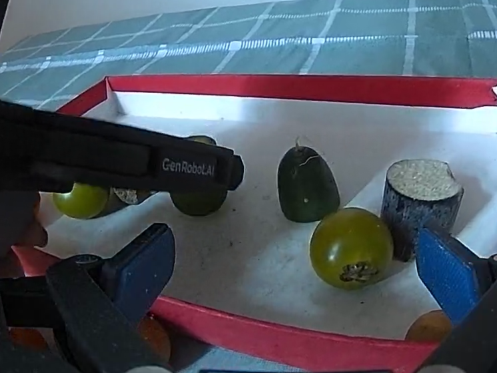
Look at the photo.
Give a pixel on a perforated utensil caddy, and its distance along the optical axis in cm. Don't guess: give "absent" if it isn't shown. absent
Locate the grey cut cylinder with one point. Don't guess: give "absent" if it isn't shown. 422,204
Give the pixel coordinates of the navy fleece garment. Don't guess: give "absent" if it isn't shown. absent
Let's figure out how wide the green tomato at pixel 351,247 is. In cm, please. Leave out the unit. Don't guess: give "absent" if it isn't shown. 3.4
